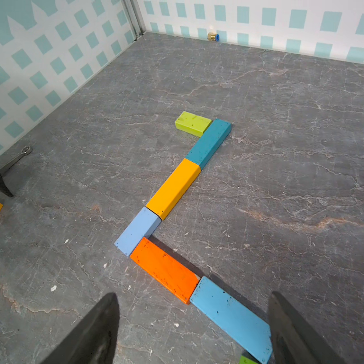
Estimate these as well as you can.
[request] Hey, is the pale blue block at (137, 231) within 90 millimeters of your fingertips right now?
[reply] nope
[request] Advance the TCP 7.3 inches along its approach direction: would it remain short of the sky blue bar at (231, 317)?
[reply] nope
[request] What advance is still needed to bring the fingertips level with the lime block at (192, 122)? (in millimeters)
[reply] 312 millimeters
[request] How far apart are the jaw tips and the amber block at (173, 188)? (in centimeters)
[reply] 21.9 centimeters
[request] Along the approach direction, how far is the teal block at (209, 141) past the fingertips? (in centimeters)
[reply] 26.9 centimeters
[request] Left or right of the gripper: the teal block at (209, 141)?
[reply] right
